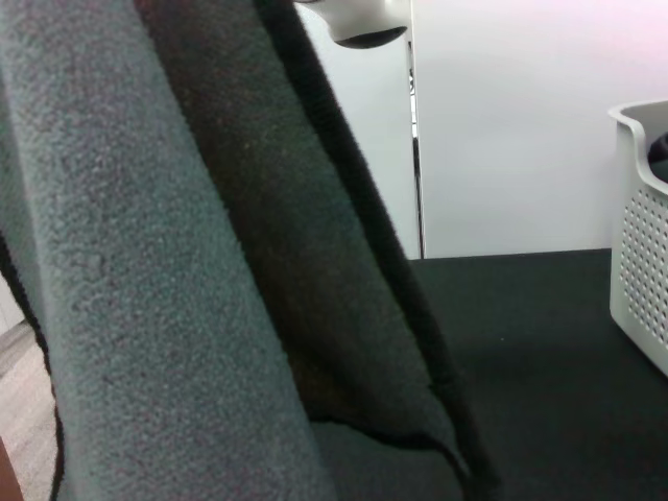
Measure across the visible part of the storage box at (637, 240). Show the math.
Physical span ≈ 19.9 cm
Edge pixels: (637, 104), (637, 346)
Span in pixels = 346 - 104 = 242 px
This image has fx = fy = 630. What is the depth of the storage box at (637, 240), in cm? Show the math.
Distance from the camera = focal length * physical span / span in pixels = 630 * 19.9 / 242 = 51.8 cm
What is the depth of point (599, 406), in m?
0.463
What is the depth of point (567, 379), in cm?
49.6
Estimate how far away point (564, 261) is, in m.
0.687
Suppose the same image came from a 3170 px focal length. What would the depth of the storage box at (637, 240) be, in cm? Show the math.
Distance from the camera = focal length * physical span / span in pixels = 3170 * 19.9 / 242 = 260.7 cm
